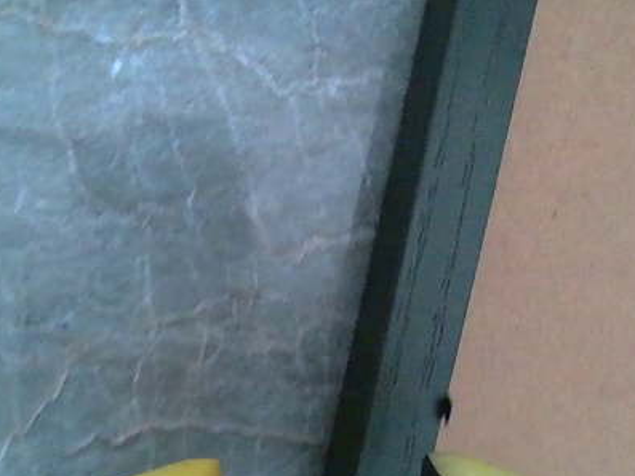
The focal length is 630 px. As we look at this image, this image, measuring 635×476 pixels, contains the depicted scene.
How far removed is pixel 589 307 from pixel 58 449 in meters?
0.109

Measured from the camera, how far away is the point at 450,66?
10.8cm

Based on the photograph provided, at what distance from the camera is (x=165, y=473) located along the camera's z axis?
8.3 cm

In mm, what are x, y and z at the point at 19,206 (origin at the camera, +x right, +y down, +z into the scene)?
(-51, -5, 107)

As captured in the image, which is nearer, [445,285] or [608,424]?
[445,285]

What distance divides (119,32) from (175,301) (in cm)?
4.8

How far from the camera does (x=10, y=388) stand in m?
0.109

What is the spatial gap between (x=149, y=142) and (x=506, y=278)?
0.074 meters

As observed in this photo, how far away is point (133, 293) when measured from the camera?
0.112 m

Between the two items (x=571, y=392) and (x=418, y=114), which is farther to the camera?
(x=571, y=392)

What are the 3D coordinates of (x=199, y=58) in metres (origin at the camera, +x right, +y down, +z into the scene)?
(-0.021, -0.032, 0.112)

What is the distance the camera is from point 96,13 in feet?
0.350

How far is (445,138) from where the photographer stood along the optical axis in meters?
0.109

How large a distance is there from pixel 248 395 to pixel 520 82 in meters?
0.077

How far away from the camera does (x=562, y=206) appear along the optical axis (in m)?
0.125

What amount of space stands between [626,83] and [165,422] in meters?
0.109

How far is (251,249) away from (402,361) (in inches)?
1.36

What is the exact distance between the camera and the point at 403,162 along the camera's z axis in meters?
0.117

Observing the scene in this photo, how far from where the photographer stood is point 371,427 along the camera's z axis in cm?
11.5

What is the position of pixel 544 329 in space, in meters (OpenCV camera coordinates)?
(0.047, 0.019, 0.130)
